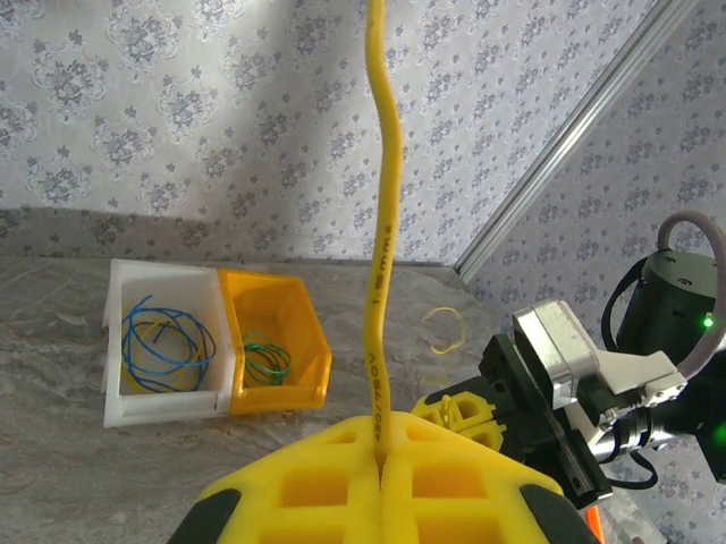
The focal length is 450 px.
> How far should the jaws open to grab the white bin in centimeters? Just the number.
12.0
